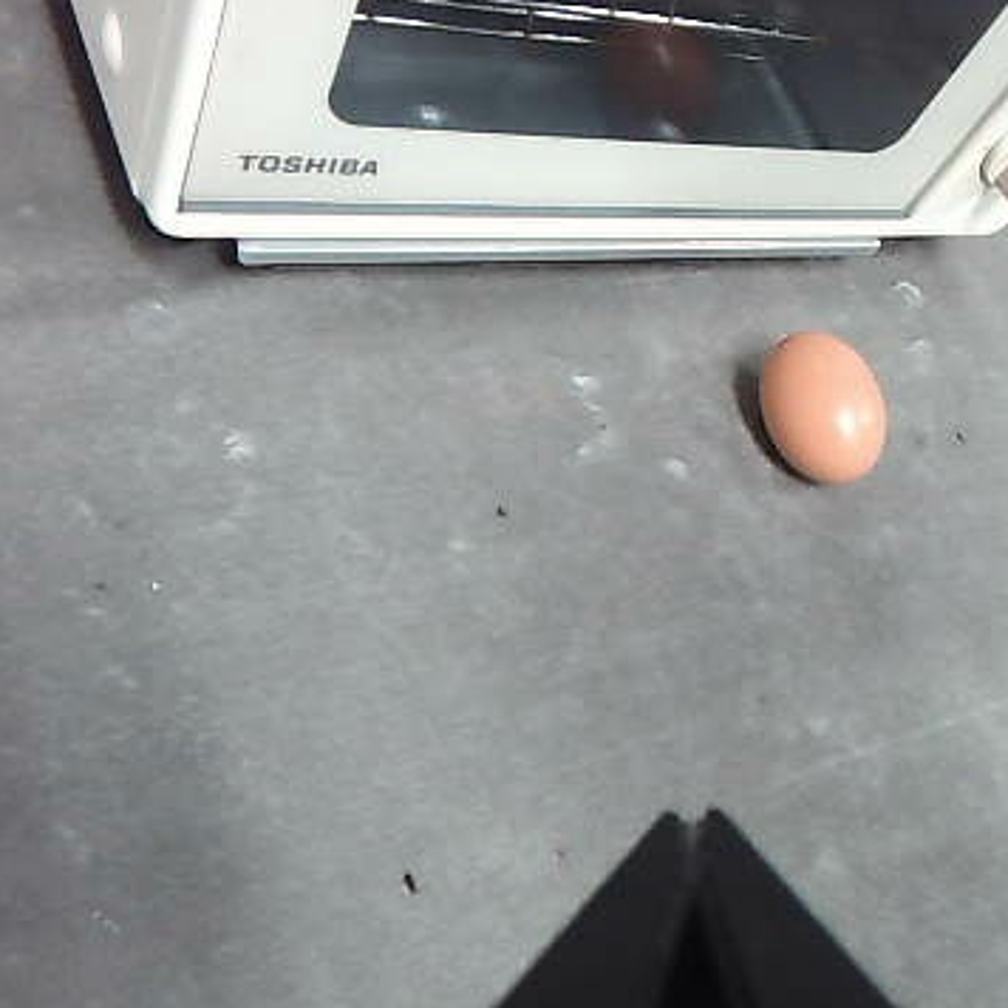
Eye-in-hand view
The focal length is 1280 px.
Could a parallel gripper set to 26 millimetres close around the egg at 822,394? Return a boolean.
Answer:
false
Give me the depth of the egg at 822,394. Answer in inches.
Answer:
Depth: 18.5 inches.
